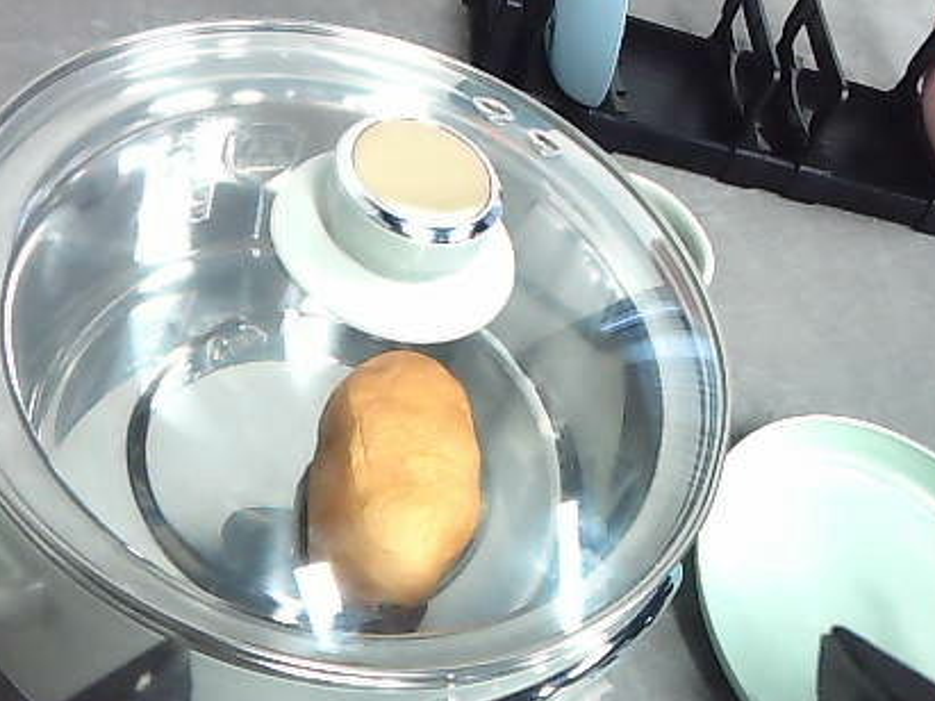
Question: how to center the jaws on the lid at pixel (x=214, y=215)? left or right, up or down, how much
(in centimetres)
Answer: 11.1 cm left and 0.6 cm up should do it.

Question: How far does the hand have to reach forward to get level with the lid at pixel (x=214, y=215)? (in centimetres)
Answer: 28.4 cm.

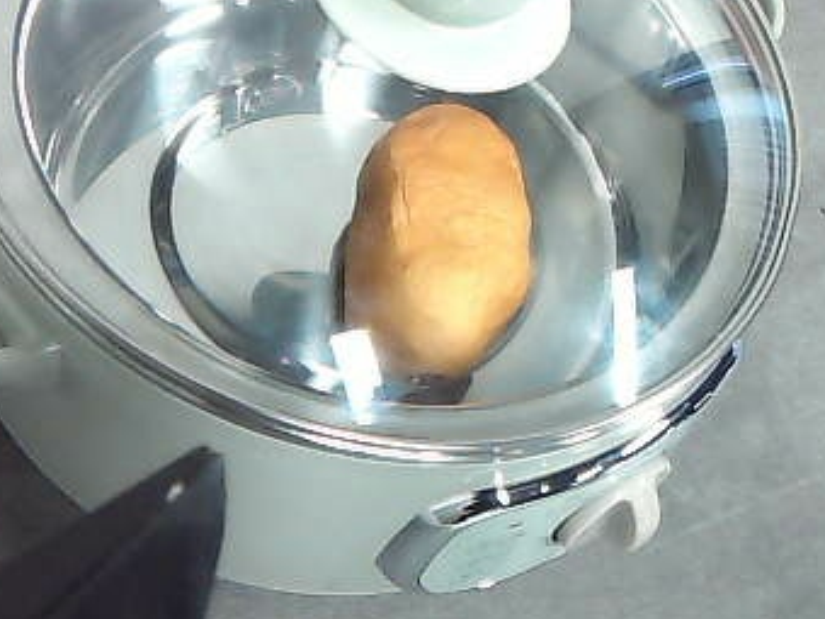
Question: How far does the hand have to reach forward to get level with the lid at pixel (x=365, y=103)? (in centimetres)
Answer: 31.2 cm.

